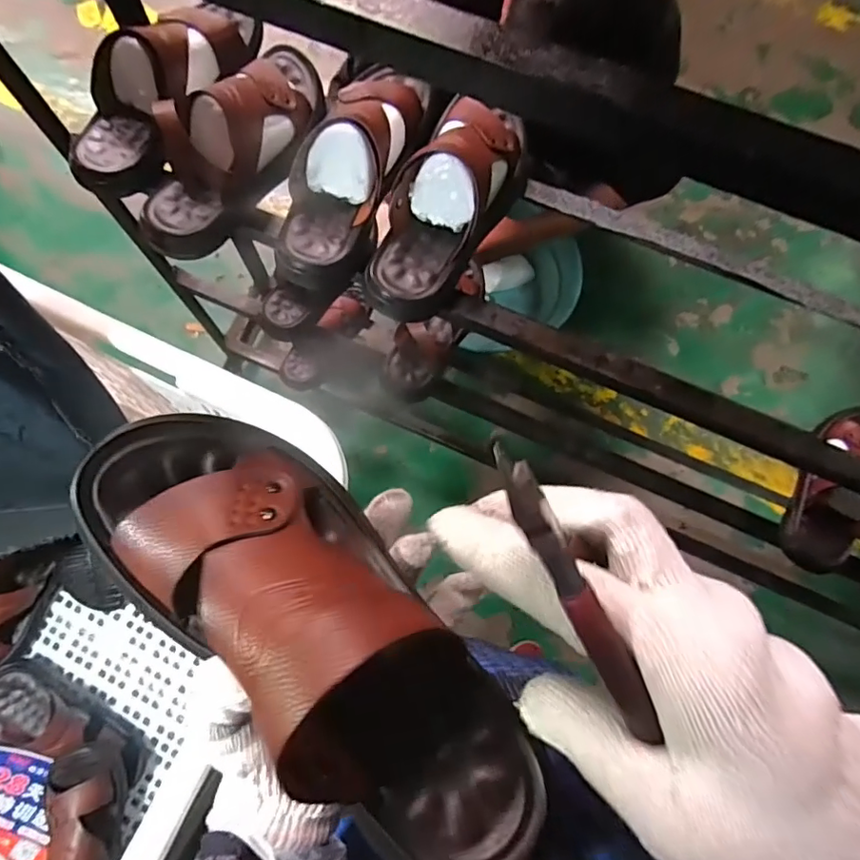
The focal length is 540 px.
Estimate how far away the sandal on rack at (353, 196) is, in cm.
56.0
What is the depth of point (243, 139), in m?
0.525
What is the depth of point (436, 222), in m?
0.508
